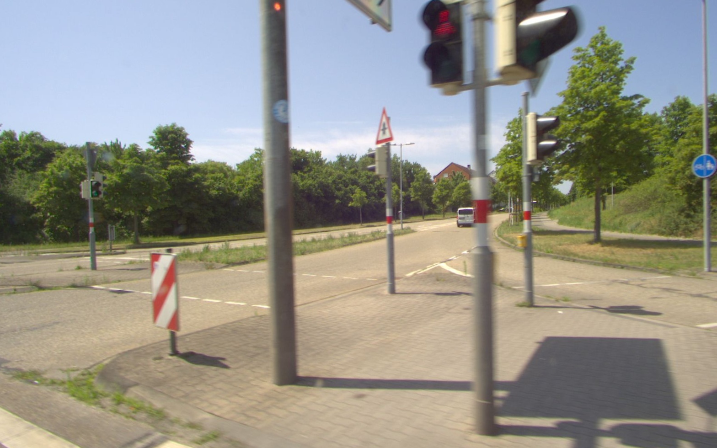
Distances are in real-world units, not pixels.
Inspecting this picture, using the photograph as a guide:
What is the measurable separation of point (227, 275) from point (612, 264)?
1208 centimetres

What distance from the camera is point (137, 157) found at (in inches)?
1292

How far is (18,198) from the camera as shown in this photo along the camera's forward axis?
41.5 metres

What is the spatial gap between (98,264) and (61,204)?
24522 millimetres

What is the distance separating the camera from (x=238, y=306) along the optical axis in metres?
8.22

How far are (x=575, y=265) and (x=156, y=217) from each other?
40067 millimetres

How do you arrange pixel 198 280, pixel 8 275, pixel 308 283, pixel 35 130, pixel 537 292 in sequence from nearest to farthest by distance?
pixel 537 292
pixel 308 283
pixel 198 280
pixel 8 275
pixel 35 130

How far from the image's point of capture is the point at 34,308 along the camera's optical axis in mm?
8490

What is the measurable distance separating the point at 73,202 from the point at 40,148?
35.1ft

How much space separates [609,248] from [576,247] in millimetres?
1908

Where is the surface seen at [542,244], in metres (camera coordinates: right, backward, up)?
(9.36, -22.30, -0.99)

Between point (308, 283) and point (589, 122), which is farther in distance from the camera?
point (589, 122)

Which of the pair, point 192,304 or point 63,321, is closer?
point 63,321

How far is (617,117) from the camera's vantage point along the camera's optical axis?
1983cm

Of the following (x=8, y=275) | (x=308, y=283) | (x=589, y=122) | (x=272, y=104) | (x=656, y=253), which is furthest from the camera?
(x=589, y=122)

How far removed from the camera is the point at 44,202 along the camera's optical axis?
39.6m

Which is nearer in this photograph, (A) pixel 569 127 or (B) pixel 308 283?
(B) pixel 308 283

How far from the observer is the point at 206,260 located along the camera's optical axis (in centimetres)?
1718

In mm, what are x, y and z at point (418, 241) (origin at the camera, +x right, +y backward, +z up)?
(3803, -28257, -1034)

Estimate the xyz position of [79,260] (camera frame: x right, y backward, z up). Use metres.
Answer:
(-11.72, -19.71, -1.48)

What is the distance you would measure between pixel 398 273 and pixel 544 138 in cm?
658

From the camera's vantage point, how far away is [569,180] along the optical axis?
18.8 metres

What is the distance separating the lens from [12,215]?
41802mm
